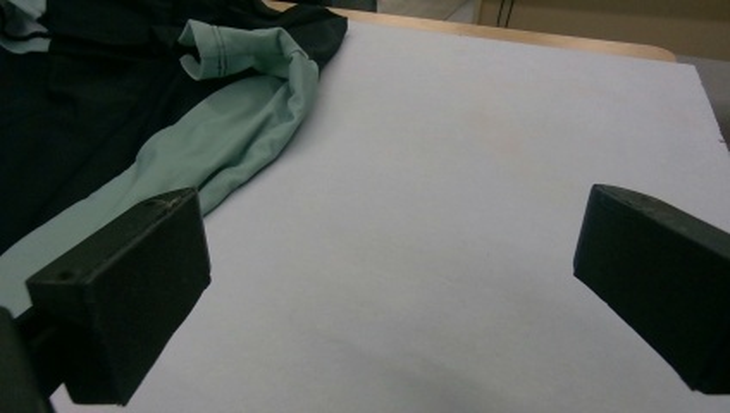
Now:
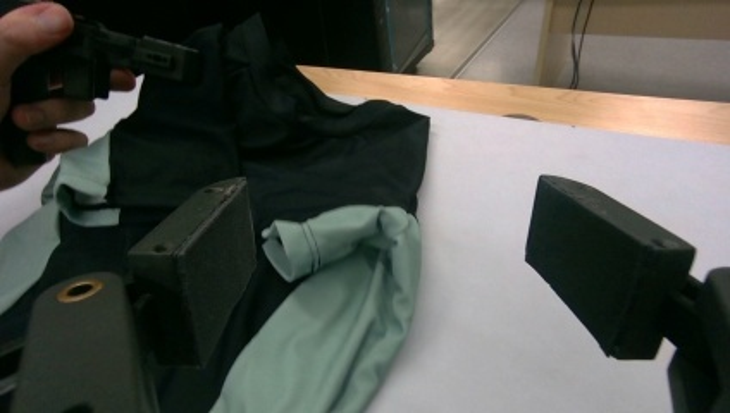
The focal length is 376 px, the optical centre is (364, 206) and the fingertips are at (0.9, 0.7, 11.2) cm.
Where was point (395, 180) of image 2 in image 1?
[306, 48]
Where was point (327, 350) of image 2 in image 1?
[231, 132]
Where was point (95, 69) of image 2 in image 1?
out of view
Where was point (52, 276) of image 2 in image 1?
out of view
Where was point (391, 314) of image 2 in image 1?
[286, 111]
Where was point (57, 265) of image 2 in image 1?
out of view
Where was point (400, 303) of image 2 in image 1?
[293, 101]
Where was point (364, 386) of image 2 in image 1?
[259, 153]
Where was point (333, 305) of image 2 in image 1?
[239, 108]
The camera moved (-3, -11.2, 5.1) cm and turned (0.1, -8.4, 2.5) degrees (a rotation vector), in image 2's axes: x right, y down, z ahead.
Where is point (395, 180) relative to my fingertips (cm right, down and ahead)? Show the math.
Same point in image 1: (306, 48)
Lens distortion: small
Corrected for the turn = (306, 48) rotated by (-0.1, 8.4, -2.5) degrees = (355, 52)
Shift in y = 52 - 180 = -128 px
Pixels from centre = 52 - 206 = -154 px
Depth = (focal length * move down - pixels from centre * move ahead) / shift = (376 * (-11.2) - (-154) * 5.1) / (-128) = (-4211.2 - (-785.4)) / (-128) = -3425.8 / (-128) = 26.8 cm
Right of the camera = (x - centre x) * depth / focal length = (395 - 364) * 26.8 / 376 = 2.2 cm
Down from the camera = (y - centre y) * depth / focal length = (180 - 206) * 26.8 / 376 = -1.9 cm
From the fingertips = (right, down, depth) - fingertips = (2.2, -1.9, 26.8) - (0.9, 0.7, 11.2) = (1.3, -2.6, 15.6) cm
Between the fingers? no
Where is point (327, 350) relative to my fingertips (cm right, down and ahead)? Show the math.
Same point in image 1: (231, 132)
Lens distortion: small
Corrected for the turn = (231, 132) rotated by (-0.1, 8.4, -2.5) degrees = (287, 140)
Shift in y = 140 - 350 = -210 px
Pixels from centre = 140 - 206 = -66 px
Depth = (focal length * move down - pixels from centre * move ahead) / shift = (376 * (-11.2) - (-66) * 5.1) / (-210) = (-4211.2 - (-336.6)) / (-210) = -3874.6 / (-210) = 18.5 cm
Right of the camera = (x - centre x) * depth / focal length = (327 - 364) * 18.5 / 376 = -1.8 cm
Down from the camera = (y - centre y) * depth / focal length = (350 - 206) * 18.5 / 376 = 7.1 cm
From the fingertips = (right, down, depth) - fingertips = (-1.8, 7.1, 18.5) - (0.9, 0.7, 11.2) = (-2.7, 6.4, 7.3) cm
Between the fingers? no
